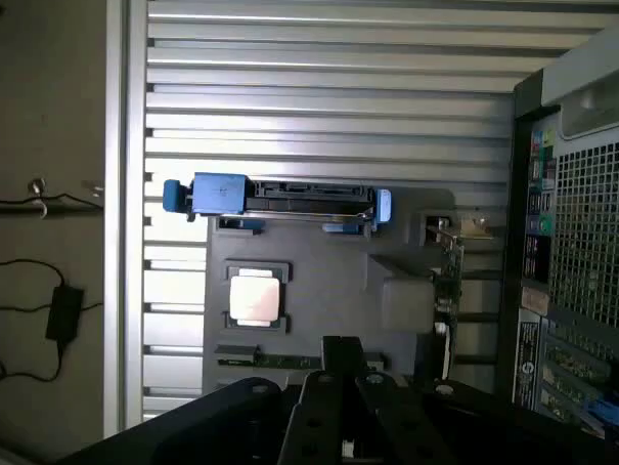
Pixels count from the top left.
1. Find the depth of the ram at 264,361. Give it in m. Reply in plain English.
The ram at 264,361 sits about 0.35 metres away.
2. Which of the grey parts holder at 392,290 or the spot at 71,32 is the shorter distance from the camera? Reply in plain English.
It's the grey parts holder at 392,290.
3. The spot at 87,334 and the spot at 203,163: which one is nearer to the camera? Reply in plain English.
The spot at 203,163, I think.
4. Please verify whether the lens is less than 0.9 metres from the spot at 6,397.
nope
5. What depth does the camera see the spot at 79,161 at, in m? Reply in plain English.
Depth: 1.21 metres.
6. Please tell me the depth of the spot at 79,240 as seen from the camera. Give it in m. Reply in plain English.
1.22 metres.
7. i need the depth for the spot at 28,237
Give it in m. Reply in plain English.
Roughly 1.23 metres from the viewpoint.
8. Checking: how far is the spot at 28,237 from the grey parts holder at 392,290, in m? Reply in plain English.
Just about 1.36 metres.
